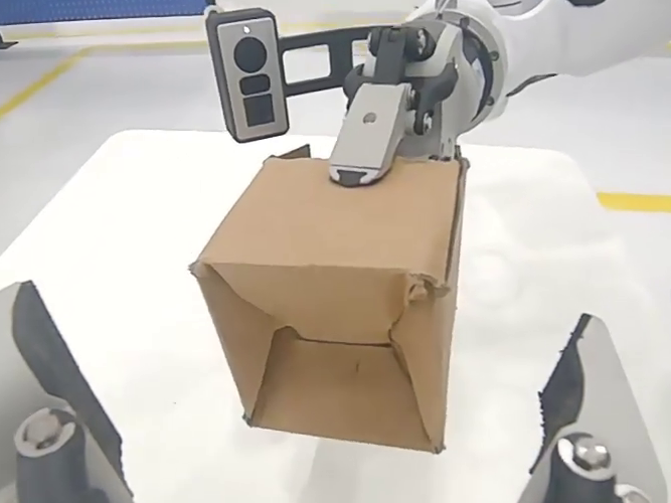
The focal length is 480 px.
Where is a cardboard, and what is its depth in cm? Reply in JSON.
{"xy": [328, 291], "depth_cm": 15.3}
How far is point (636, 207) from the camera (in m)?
1.54
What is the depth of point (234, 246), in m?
0.15
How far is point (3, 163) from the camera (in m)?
1.88
